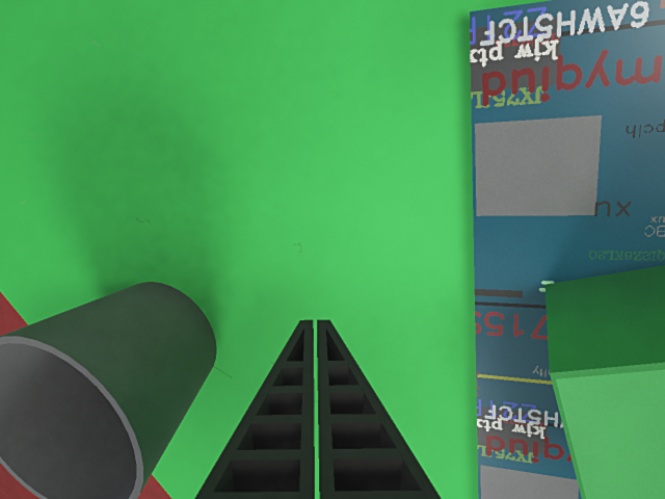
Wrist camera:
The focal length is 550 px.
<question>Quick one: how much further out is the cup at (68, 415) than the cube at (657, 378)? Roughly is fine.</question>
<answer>The cup at (68, 415) sits 12 centimeters further back.</answer>
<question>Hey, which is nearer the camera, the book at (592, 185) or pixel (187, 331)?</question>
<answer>the book at (592, 185)</answer>
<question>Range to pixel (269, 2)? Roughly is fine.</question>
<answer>20 centimeters.</answer>
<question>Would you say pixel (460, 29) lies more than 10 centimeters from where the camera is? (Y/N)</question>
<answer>Y</answer>
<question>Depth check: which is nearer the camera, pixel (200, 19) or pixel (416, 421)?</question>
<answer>Pixel (200, 19) is closer to the camera.</answer>
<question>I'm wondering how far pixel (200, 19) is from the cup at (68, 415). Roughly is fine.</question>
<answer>Around 19 centimeters.</answer>
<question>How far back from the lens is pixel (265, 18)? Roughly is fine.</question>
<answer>20 centimeters, roughly.</answer>
